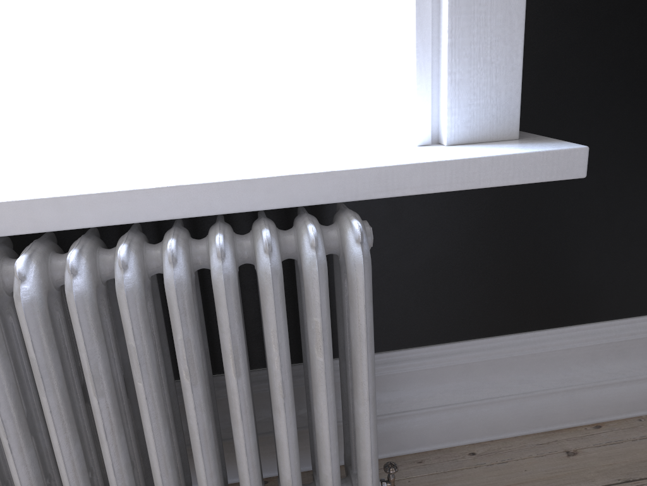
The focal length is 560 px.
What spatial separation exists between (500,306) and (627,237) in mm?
410

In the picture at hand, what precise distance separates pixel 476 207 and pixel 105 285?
938 millimetres

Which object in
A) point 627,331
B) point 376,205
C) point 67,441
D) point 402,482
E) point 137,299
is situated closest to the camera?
point 137,299

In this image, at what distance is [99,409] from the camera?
106 cm

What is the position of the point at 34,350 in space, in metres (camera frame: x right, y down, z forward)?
(-0.52, 0.17, 1.01)

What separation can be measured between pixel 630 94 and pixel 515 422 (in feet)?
3.19

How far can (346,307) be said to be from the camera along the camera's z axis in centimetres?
121

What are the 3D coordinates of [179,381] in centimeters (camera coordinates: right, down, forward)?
(-39, 34, 150)

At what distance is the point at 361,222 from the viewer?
1.11m

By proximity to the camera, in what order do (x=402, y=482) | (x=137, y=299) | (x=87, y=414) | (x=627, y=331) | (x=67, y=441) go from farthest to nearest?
(x=627, y=331), (x=402, y=482), (x=87, y=414), (x=67, y=441), (x=137, y=299)

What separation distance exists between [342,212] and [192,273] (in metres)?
0.33

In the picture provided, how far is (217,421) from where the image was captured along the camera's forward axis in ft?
4.41

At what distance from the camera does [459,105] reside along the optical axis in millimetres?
1250

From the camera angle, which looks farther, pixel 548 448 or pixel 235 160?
pixel 548 448

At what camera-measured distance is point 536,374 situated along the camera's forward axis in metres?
1.67

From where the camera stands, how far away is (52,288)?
3.49ft

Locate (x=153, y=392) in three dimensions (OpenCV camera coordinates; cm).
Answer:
(-33, 27, 109)

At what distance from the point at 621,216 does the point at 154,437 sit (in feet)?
4.39

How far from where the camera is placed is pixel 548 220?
1.53m

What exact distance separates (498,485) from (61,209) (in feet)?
4.22

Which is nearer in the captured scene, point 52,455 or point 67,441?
point 67,441

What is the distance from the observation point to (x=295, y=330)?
151 cm

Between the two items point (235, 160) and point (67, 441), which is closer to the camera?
point (67, 441)
